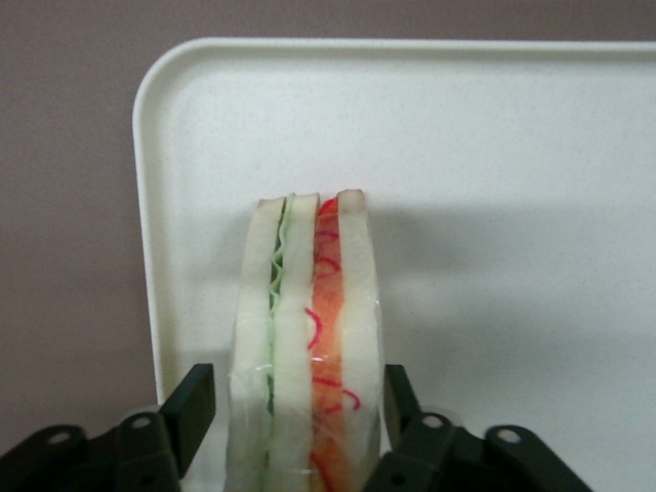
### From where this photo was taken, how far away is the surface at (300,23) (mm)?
164 mm

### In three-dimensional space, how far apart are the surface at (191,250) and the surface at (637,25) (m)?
0.21 m

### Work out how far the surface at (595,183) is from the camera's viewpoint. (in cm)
18 cm

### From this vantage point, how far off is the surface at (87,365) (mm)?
195 mm

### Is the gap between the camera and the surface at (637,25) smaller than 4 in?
no

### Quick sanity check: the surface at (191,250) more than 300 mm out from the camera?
no

